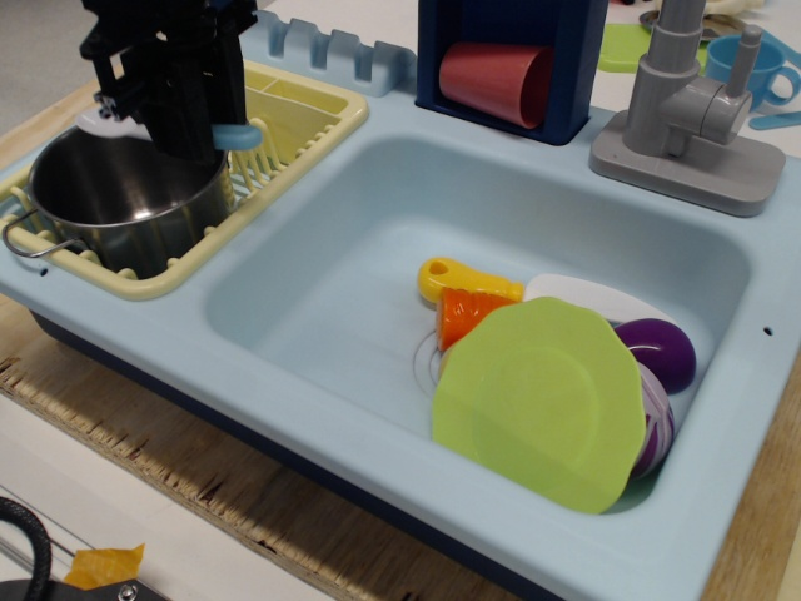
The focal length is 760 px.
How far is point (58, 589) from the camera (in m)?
0.254
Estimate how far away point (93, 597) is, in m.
0.252
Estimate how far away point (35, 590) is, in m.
0.254
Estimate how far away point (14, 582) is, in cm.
25.6
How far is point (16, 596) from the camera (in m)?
0.252
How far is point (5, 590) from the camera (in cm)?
25.4
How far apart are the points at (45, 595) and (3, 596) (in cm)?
1.4
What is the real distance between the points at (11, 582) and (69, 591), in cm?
2.1
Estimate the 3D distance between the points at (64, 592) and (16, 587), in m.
0.017
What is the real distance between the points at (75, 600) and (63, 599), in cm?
0.4
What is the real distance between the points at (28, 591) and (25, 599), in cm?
0.3
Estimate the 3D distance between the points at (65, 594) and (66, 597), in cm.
0.2
